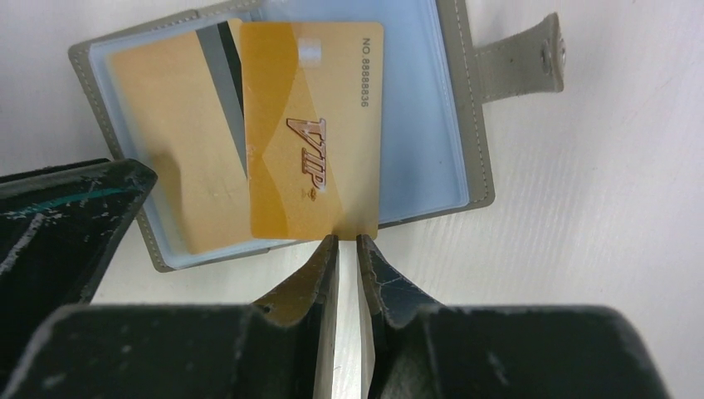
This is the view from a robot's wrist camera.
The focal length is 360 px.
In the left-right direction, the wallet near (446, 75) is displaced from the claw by 1.6 in to the right.
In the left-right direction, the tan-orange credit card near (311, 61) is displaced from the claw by 0.5 in to the left.
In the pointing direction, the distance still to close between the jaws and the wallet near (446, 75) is 1.8 in.
